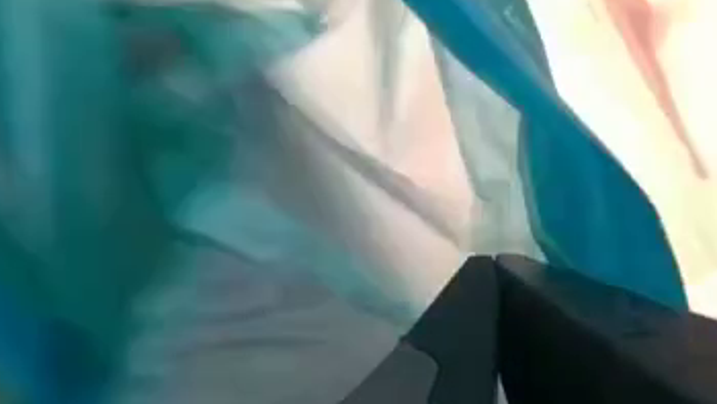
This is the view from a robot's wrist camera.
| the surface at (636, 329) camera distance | 2.6in |
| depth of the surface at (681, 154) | 12.8in |
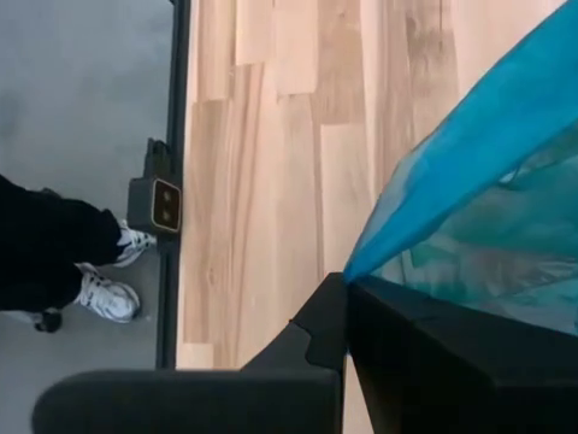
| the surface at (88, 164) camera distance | 53.5in |
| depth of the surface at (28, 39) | 59.4in |
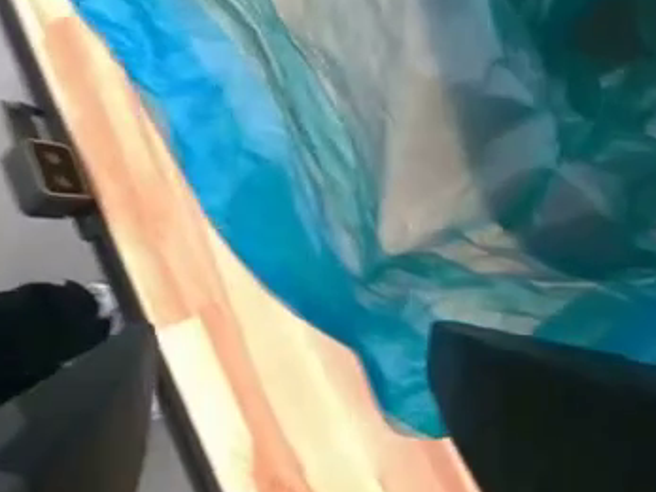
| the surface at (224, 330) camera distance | 15.3in |
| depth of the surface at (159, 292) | 15.8in |
